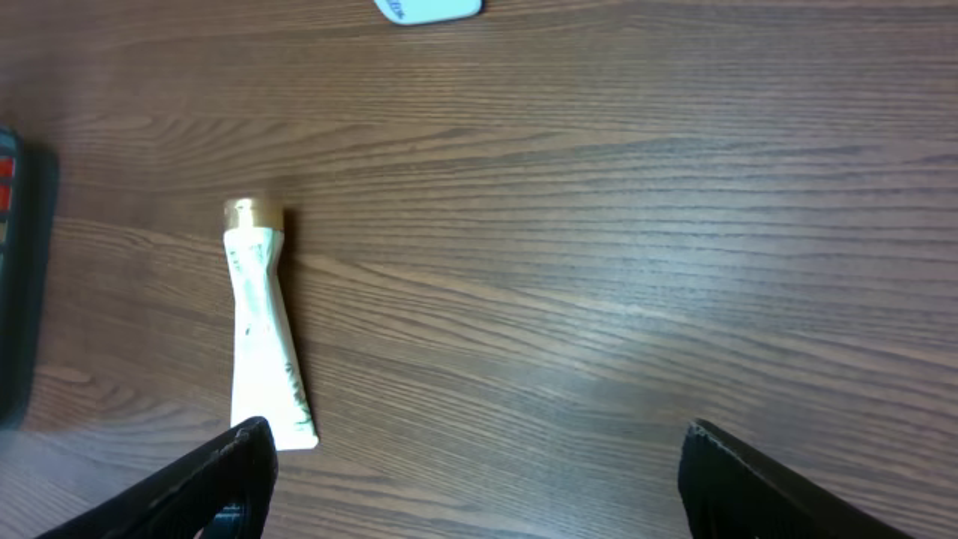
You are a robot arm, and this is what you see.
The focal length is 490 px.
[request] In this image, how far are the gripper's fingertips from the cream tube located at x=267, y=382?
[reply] 13.6 inches
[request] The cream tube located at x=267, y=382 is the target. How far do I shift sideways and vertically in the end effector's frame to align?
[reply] 6.7 inches left, then 6.9 inches down
